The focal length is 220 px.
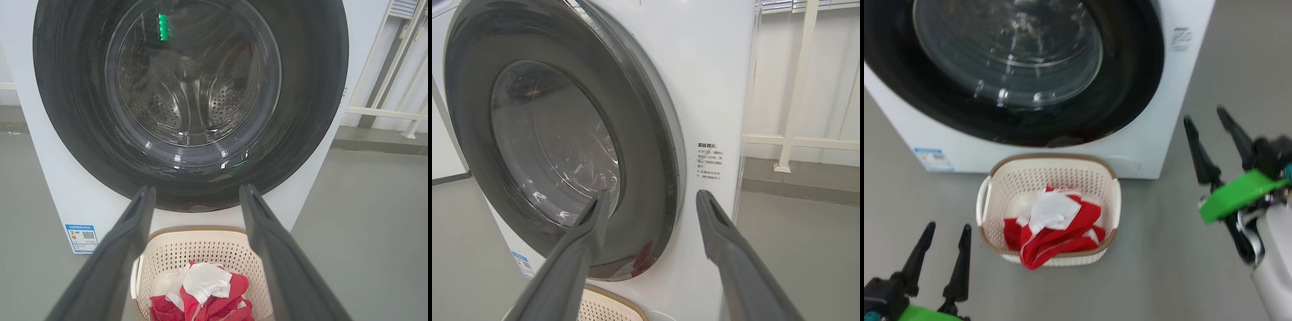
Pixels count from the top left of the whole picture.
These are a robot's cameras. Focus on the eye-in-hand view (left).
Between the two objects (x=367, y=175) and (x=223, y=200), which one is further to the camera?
(x=367, y=175)

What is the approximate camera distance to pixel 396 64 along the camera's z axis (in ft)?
4.14

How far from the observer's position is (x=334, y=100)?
385mm

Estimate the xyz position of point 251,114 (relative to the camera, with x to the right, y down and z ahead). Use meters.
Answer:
(0.073, -0.091, 0.443)

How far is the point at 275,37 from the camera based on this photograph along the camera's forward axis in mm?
366

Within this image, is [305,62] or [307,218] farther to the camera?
[307,218]

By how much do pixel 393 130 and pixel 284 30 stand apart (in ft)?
5.24

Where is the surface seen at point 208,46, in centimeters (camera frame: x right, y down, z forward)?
(-1.0, -19.7, 38.4)

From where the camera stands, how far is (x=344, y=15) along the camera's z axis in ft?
1.05

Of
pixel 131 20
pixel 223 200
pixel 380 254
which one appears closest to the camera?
pixel 131 20

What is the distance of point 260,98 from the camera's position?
427mm

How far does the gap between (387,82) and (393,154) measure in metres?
0.54

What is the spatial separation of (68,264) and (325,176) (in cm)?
120.5

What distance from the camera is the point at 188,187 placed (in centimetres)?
45.5

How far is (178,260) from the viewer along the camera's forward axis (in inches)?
22.38

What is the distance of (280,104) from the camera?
0.42 metres

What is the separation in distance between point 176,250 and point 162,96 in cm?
38.7
